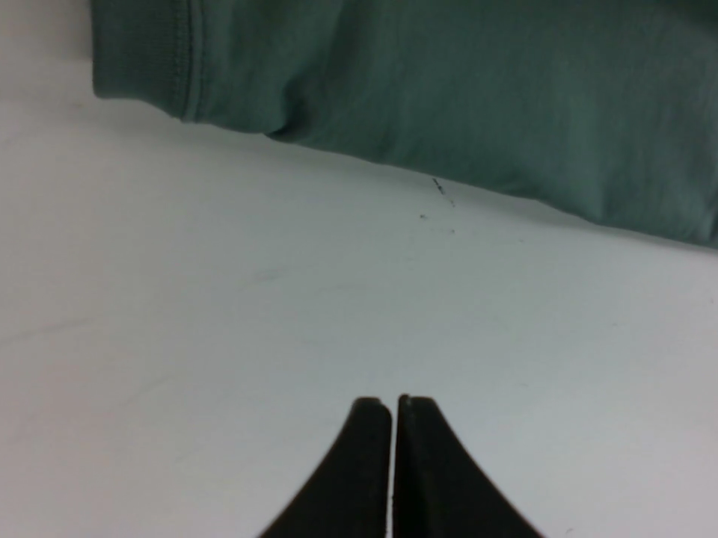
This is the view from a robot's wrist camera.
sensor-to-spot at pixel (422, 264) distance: 26.9 cm
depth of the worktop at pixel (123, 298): 23.1 cm
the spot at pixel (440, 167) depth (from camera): 22.9 cm
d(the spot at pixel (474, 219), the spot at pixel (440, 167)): 5.2 cm
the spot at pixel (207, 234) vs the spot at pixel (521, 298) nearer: The spot at pixel (207, 234)
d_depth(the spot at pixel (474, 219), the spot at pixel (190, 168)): 4.3 cm
